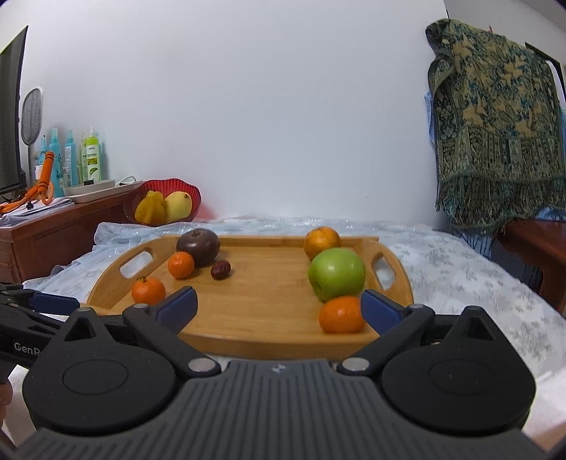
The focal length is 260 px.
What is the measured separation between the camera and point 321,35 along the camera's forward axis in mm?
628

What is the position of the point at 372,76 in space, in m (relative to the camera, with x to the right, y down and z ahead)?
(0.268, -0.433, 0.646)

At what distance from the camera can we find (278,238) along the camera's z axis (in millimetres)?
432

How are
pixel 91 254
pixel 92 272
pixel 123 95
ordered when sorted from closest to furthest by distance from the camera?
pixel 92 272 → pixel 91 254 → pixel 123 95

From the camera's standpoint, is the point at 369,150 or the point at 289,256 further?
the point at 369,150

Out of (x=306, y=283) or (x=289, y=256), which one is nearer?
(x=306, y=283)

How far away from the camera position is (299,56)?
0.654m

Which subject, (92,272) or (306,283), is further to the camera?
(92,272)

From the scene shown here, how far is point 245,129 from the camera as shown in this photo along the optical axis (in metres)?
0.730

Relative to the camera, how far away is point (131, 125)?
2.488ft

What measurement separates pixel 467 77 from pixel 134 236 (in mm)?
947

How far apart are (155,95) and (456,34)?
991 millimetres

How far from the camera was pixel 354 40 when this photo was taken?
620 mm

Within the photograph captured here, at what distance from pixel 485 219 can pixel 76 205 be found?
1.047 meters

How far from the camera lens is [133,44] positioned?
676 mm

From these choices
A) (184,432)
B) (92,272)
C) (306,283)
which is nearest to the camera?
(184,432)

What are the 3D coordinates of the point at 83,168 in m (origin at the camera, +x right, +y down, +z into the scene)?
(-0.627, -0.181, 0.652)

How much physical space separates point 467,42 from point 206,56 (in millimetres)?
817

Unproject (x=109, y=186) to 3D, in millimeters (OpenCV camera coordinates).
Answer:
(-472, -109, 613)

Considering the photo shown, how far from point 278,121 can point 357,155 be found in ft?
0.804

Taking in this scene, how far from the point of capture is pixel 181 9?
2.074 ft

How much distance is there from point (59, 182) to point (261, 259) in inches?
25.05

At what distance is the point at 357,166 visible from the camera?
0.721 meters
